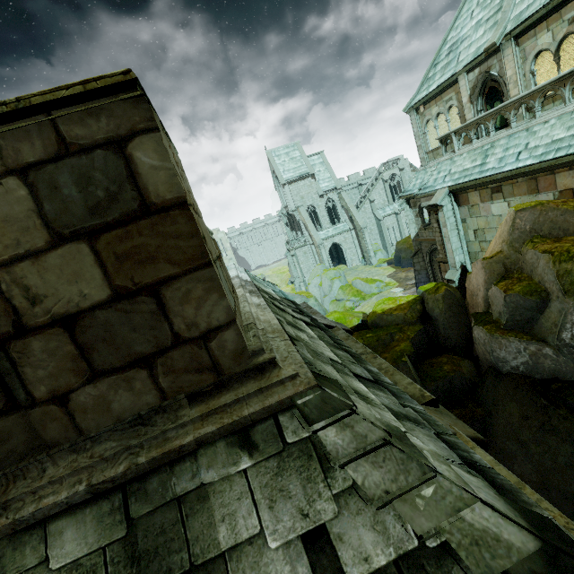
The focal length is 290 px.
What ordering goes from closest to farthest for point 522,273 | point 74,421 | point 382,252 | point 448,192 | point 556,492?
point 74,421, point 556,492, point 522,273, point 448,192, point 382,252

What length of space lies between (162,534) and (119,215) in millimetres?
1784

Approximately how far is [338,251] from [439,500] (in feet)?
172

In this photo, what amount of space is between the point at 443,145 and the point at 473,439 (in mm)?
17114

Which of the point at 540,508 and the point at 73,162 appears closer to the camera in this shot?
the point at 73,162

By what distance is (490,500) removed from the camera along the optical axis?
1.59m

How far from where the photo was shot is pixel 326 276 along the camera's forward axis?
36.4 metres

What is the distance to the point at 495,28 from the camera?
13.9 m

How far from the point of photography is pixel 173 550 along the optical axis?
1529 mm

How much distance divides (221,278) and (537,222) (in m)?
11.5

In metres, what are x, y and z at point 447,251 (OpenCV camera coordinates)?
(8.94, -1.97, 15.95)

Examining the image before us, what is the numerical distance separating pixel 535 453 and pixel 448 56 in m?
20.6

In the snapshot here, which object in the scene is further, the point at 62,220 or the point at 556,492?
the point at 556,492

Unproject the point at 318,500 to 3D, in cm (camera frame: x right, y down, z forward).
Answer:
(18, 119, 160)

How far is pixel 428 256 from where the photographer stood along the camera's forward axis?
22.5 metres

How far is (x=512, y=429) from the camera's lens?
9.02 metres

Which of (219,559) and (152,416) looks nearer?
(219,559)

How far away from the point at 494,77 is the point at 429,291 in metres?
11.1

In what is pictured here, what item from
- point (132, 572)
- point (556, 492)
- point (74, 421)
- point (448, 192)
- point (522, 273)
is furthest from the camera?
point (448, 192)

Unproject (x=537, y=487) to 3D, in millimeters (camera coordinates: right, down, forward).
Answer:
(7192, 5751, 8234)

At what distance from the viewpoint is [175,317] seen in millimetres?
1795

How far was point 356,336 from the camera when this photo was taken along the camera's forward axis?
13.0 m

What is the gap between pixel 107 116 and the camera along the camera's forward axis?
1.57 meters
